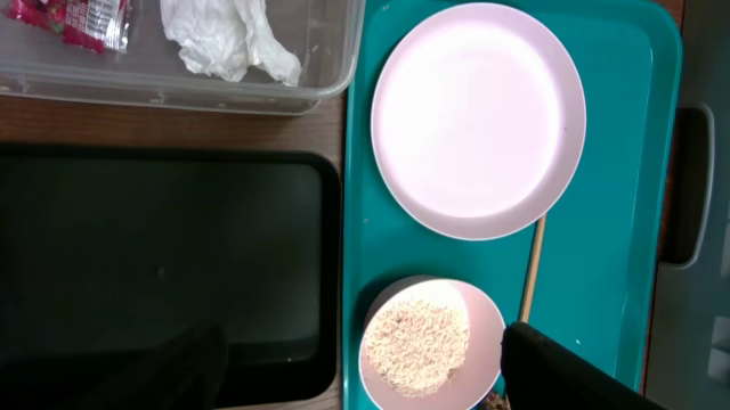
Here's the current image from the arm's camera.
lateral/vertical alignment correction for the white plate located at 480,100 9.6 centimetres right; 1.5 centimetres up
How far does the hand have to reach forward to get level with the white plate located at 480,100? roughly 24.8 centimetres
Determine if the end effector, advanced 10 centimetres along its pointing direction, would still be short of the teal tray located at 617,34. yes
